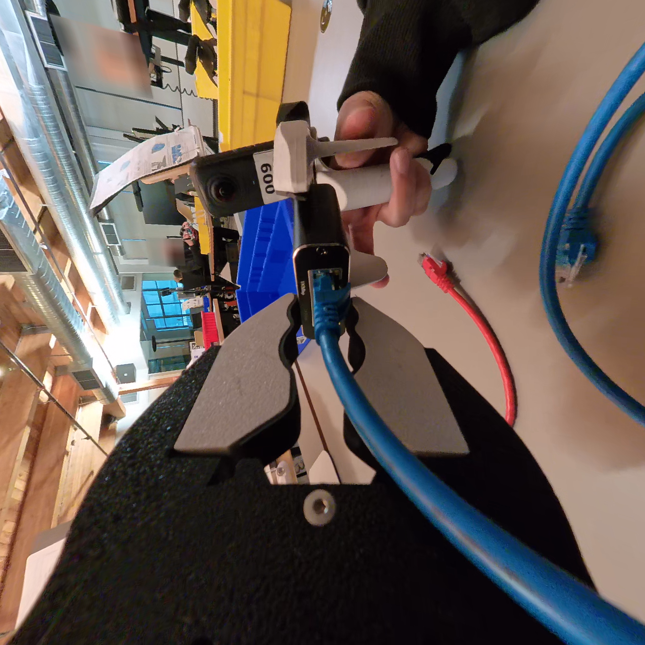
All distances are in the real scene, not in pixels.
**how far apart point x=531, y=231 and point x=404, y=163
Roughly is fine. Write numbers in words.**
Nine centimetres

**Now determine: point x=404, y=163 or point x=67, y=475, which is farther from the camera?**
Point x=67, y=475

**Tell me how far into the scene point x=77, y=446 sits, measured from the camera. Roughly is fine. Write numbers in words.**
Four hundred ninety-six centimetres

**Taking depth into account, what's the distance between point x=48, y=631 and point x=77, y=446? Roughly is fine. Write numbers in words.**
Seven hundred one centimetres

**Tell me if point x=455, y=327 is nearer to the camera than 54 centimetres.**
Yes

